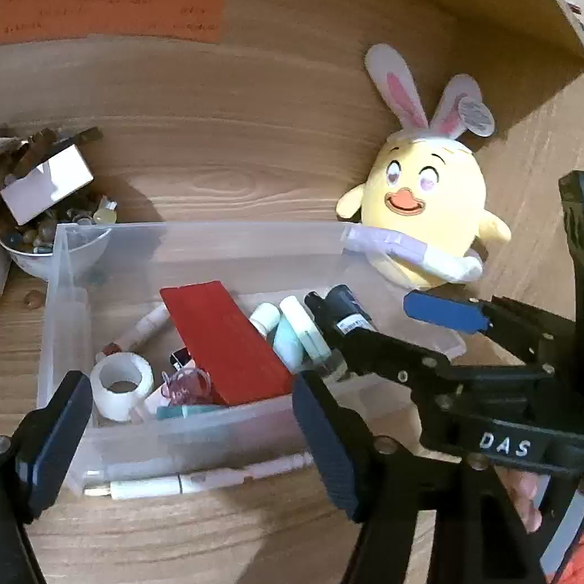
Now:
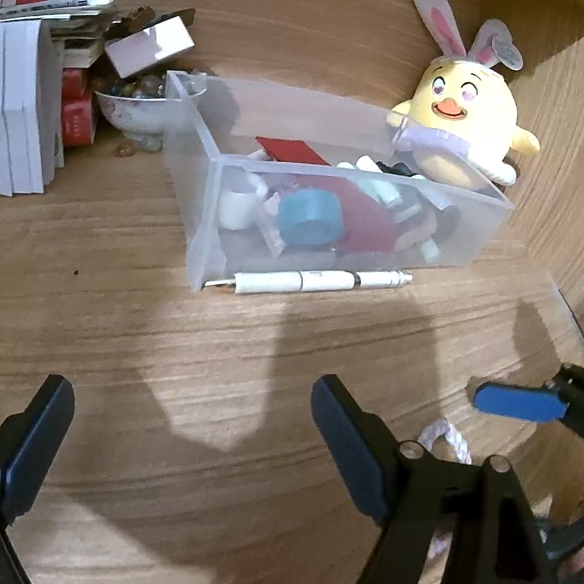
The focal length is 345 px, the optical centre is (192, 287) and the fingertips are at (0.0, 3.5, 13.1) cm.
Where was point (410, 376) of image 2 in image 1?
[297, 570]
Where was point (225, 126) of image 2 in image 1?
[131, 272]
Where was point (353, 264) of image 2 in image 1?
[248, 454]
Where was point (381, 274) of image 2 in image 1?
[279, 461]
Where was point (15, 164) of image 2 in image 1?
out of view
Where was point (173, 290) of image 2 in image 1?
[60, 490]
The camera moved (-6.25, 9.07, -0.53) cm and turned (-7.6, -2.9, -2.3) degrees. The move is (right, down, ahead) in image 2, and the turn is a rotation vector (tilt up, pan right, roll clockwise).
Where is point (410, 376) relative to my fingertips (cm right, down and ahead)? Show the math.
In image 1: (297, 570)
Lens distortion: too large to triangulate
Estimated depth ≈ 15.8 cm
Right of the camera ≈ 12.0 cm
Down from the camera ≈ 4.9 cm
Offset = (right, down, depth) - fingertips = (12.0, 4.9, 15.8) - (0.0, 3.5, 13.1) = (12.0, 1.4, 2.7) cm
Between the fingers? no
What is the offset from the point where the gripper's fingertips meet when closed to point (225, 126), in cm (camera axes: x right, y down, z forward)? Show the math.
In image 1: (131, 272)
Lens distortion: too large to triangulate
Estimated depth ≈ 27.4 cm
Right of the camera ≈ 2.9 cm
Down from the camera ≈ -13.9 cm
Offset = (right, down, depth) - fingertips = (2.9, -13.9, 27.4) - (0.0, 3.5, 13.1) = (2.9, -17.4, 14.3) cm
Between the fingers? no
